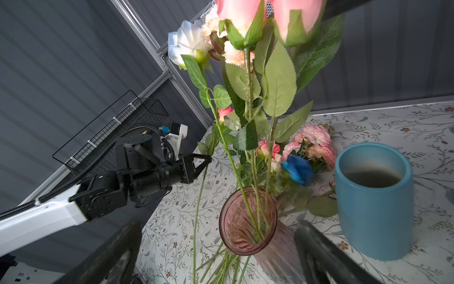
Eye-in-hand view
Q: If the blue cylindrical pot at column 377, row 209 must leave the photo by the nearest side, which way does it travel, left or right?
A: Right
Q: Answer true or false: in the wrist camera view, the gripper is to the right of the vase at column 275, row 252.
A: False
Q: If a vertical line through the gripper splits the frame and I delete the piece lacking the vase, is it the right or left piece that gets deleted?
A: Left
